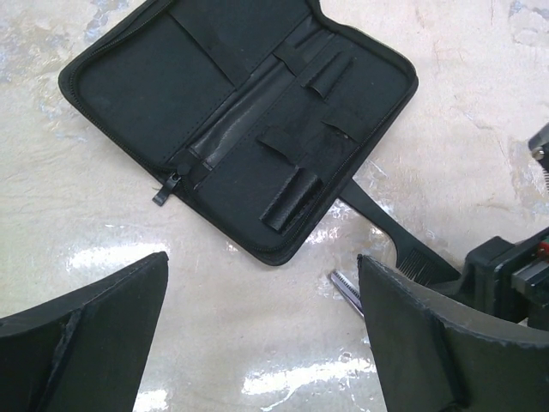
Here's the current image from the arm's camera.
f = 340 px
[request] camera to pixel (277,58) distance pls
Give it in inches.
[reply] It's roughly 11.5 in from the lens.
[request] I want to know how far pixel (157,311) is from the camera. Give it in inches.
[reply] 5.3 in or so.
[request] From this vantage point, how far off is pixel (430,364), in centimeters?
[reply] The camera is 7.9 cm from pixel (430,364).
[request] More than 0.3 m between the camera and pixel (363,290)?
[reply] no
